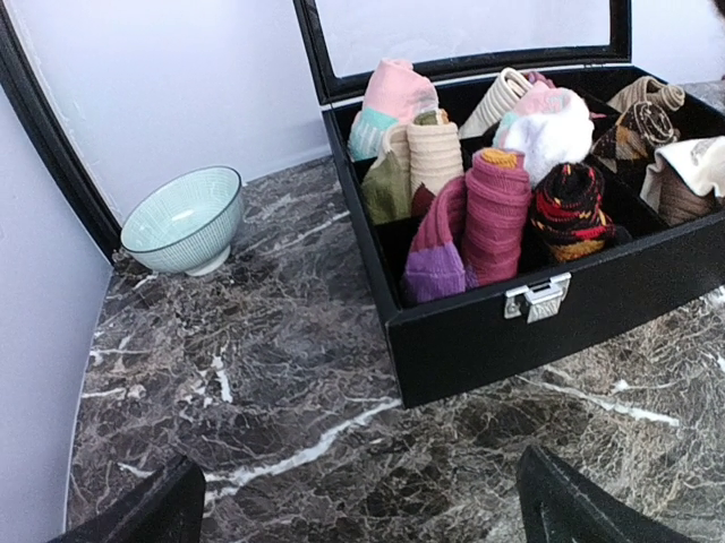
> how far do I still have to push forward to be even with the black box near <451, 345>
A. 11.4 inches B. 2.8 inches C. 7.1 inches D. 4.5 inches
B. 2.8 inches
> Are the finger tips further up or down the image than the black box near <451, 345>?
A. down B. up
A. down
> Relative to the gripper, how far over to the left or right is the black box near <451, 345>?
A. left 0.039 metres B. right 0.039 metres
B. right 0.039 metres
